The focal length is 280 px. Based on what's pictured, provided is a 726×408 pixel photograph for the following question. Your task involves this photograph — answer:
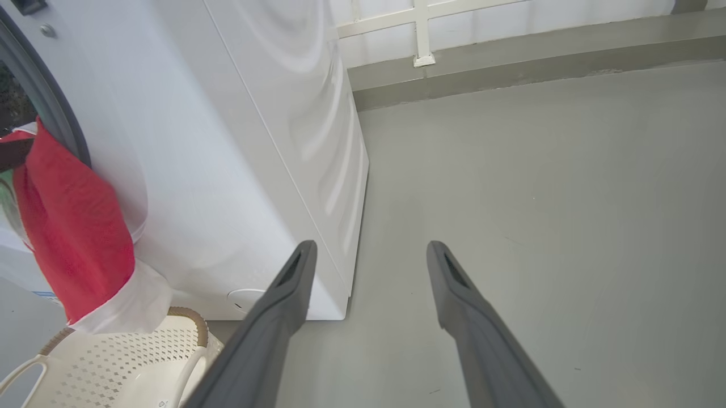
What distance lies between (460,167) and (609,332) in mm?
378

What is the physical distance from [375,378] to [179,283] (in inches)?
11.33

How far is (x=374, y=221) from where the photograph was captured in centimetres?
56.2

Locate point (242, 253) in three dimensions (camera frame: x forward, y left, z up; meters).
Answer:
(0.300, 0.126, -0.056)

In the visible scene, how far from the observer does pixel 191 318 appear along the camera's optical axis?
1.114 feet

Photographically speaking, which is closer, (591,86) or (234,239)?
(234,239)

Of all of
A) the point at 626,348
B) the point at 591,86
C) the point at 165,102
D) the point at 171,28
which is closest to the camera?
the point at 171,28

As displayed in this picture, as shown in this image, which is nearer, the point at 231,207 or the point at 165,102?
the point at 165,102

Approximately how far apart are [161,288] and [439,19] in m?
1.042

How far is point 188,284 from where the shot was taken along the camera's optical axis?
0.369 meters

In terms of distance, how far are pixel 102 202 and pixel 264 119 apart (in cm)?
17.4

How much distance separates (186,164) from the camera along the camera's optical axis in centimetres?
21.8

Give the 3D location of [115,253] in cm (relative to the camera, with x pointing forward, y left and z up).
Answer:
(26.5, 23.7, -5.1)

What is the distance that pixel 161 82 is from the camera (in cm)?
17.2

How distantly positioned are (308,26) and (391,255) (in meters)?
0.371

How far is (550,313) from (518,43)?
33.85 inches

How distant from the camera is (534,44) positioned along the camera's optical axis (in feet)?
2.743

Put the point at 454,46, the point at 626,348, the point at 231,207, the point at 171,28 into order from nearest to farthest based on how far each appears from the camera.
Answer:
the point at 171,28 → the point at 231,207 → the point at 626,348 → the point at 454,46

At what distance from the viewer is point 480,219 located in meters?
0.499

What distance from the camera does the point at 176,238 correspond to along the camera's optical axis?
0.293m

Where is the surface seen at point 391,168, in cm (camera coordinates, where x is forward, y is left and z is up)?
(67.1, -7.6, 8.0)

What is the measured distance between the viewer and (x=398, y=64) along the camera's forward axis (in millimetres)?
930
